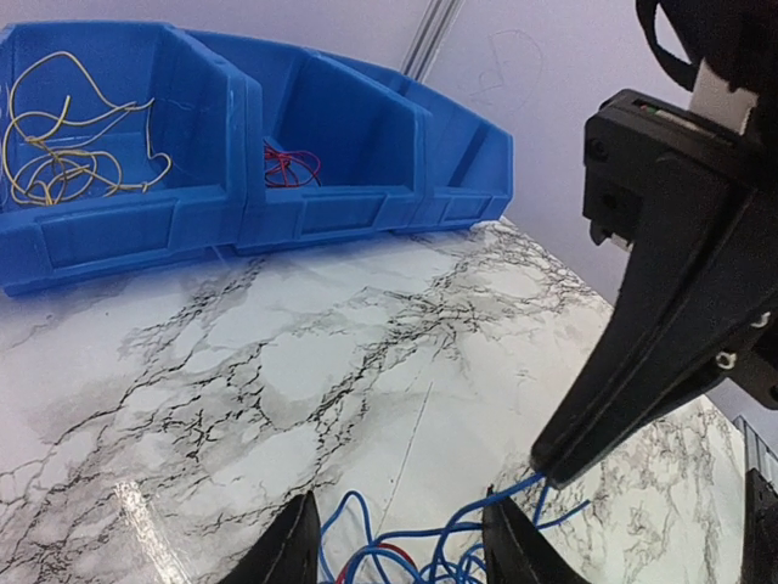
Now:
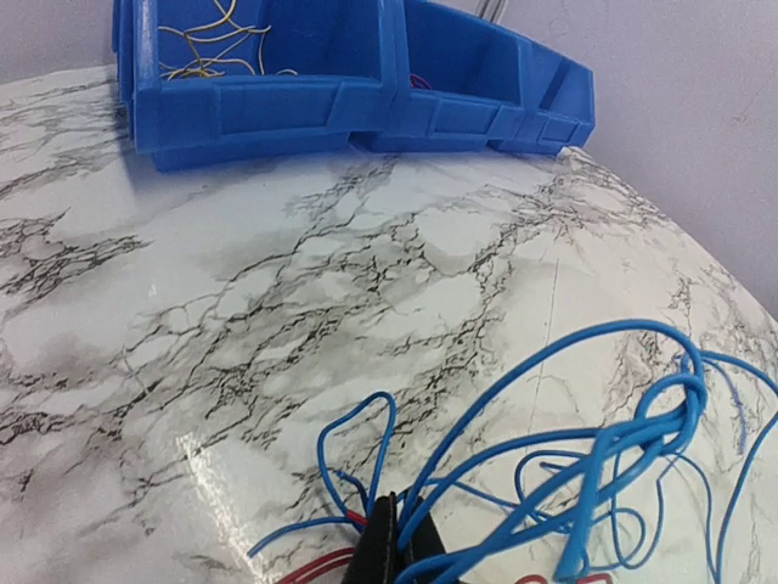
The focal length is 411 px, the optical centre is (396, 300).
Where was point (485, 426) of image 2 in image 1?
out of view
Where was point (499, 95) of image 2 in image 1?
[392, 178]
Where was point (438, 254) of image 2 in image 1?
[276, 401]
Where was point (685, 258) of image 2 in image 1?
hidden
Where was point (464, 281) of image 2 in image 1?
[301, 435]
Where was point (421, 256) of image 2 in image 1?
[255, 404]
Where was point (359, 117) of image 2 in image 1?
[204, 233]
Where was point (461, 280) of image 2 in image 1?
[297, 434]
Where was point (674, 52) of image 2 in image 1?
hidden
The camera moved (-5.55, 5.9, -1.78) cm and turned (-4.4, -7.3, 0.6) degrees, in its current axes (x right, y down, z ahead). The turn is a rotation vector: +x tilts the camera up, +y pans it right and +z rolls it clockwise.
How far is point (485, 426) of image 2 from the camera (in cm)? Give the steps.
In image 1: out of view, so can't triangulate
Depth by eye ≈ 14.9 cm
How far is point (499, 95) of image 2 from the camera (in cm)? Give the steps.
In image 1: (392, 178)
Lens distortion: too large to triangulate
Depth by eye ≈ 32.7 cm
